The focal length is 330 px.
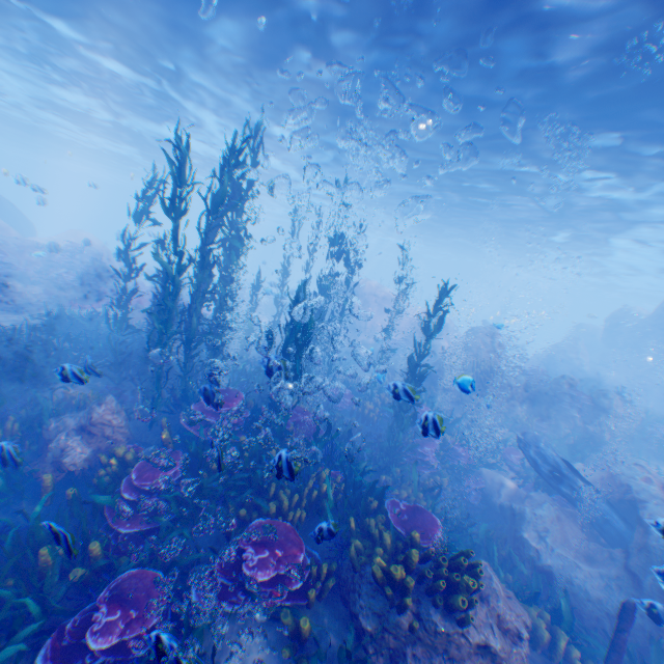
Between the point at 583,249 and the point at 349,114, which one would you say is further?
the point at 583,249

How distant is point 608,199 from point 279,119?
18.2 meters

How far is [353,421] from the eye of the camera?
12273mm

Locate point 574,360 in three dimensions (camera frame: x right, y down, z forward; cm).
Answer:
(1906, 225, 2612)

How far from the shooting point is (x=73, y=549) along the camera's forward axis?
12.1 feet

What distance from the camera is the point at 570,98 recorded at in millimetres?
10672

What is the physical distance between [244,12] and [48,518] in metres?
14.3

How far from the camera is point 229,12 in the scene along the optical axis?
1052cm

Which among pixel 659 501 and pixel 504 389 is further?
pixel 504 389

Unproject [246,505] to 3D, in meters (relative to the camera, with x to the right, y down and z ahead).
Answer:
(-1.67, 3.39, 6.48)

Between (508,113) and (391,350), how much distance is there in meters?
9.89

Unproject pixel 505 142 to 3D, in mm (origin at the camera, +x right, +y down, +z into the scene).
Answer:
(7565, -8243, 14453)

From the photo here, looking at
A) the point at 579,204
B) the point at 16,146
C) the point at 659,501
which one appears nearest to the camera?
the point at 659,501

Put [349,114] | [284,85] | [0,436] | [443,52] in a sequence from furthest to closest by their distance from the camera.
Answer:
[349,114] > [284,85] > [443,52] > [0,436]

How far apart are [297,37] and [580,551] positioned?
17221 millimetres

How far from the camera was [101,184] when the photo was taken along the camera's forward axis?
7919cm

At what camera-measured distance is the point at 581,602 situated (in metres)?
7.44

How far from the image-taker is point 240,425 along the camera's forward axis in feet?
27.7

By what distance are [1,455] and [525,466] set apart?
15564 millimetres

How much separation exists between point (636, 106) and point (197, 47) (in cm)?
1540

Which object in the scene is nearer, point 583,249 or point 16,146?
point 583,249

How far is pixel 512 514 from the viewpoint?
962 centimetres

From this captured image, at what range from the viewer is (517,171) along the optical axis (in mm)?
17109
